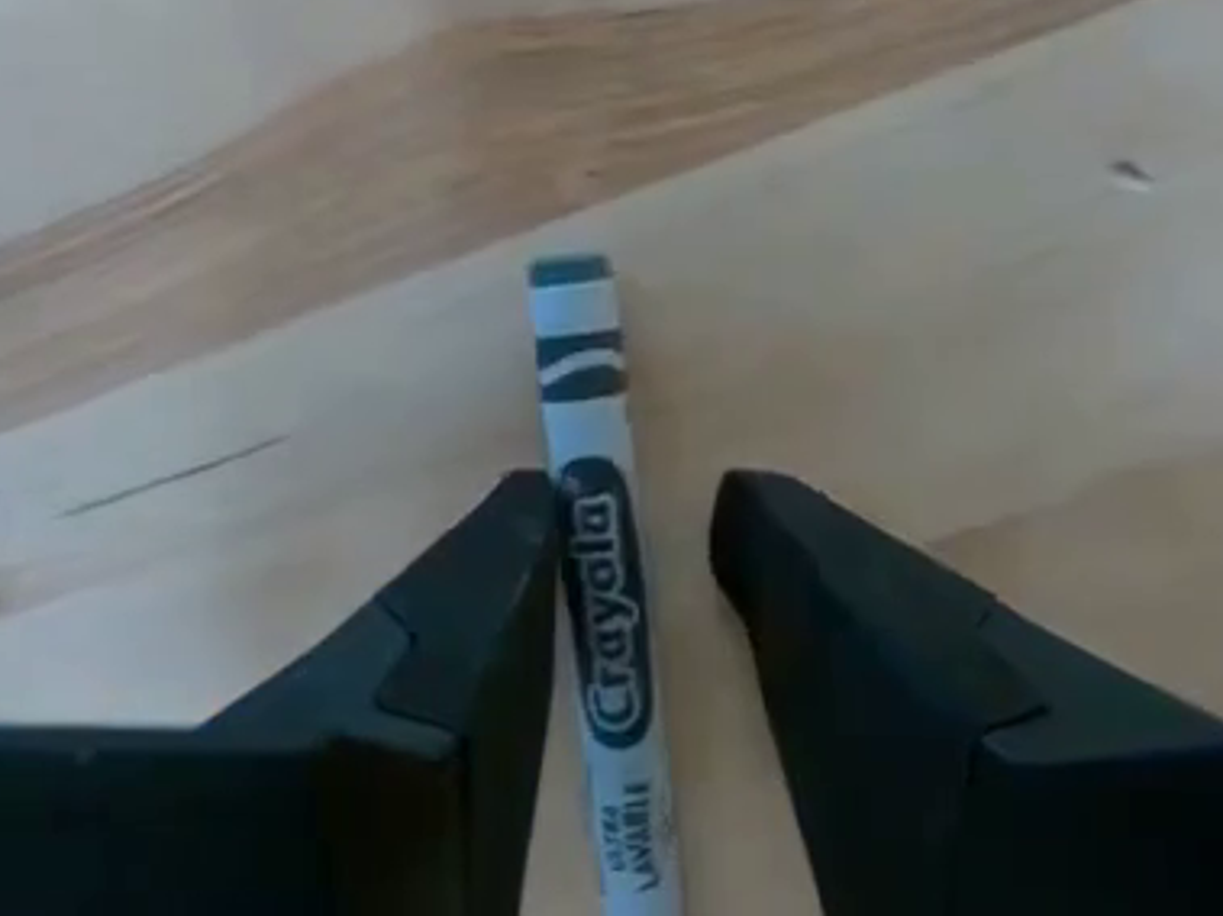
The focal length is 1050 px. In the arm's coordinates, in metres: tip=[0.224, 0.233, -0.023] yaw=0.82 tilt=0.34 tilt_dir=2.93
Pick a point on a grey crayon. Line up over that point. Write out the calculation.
Grey crayon: pixel (595, 530)
Going straight down, the gripper lands at: (665, 526)
Error right in the image ≈ -0.006 m
Error up in the image ≈ 0.003 m
Image right, in the arm's axes = (cos(yaw), sin(yaw)) = (cos(0.82), sin(0.82)) = (0.682, 0.731)
Image up, in the arm's axes = (-sin(yaw), cos(yaw)) = (-0.731, 0.682)
Move = error right × image right + error up × image up = -0.006 × (0.682, 0.731) + 0.003 × (-0.731, 0.682) = (-0.006, -0.002) m
Target = tip + move = (0.224, 0.233) + (-0.006, -0.002) = (0.218, 0.231) m
Distance to move = √((-0.006)² + (-0.002)²) = 0.006 m
Lined up already (within 0.02 m)? 0.006 < 0.02, so yes
